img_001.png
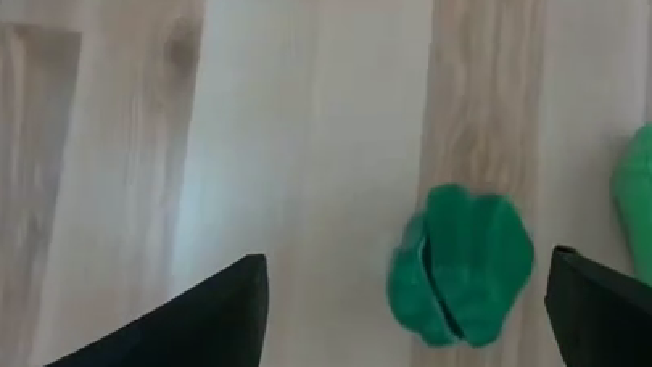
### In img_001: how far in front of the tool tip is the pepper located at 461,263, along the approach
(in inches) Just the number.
1.5

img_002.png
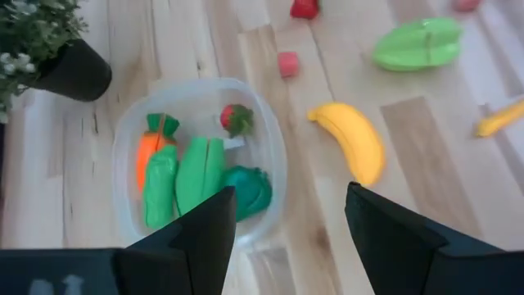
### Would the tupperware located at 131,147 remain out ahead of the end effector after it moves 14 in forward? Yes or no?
No

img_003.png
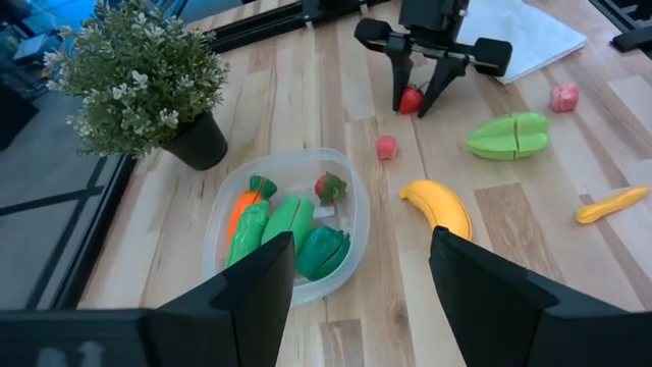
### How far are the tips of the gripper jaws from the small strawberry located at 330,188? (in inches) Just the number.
9.8

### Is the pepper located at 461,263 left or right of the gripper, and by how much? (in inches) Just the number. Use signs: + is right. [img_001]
0.8

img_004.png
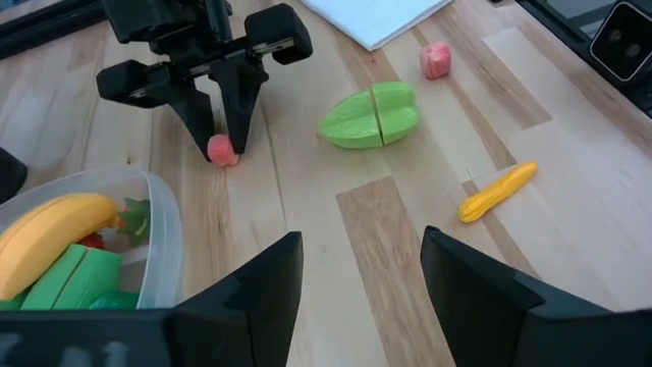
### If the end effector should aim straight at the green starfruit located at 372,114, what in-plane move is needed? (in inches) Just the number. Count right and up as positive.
[0.8, 0.9]

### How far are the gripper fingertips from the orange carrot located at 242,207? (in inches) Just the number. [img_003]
10.9

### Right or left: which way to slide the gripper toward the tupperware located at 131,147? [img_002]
left

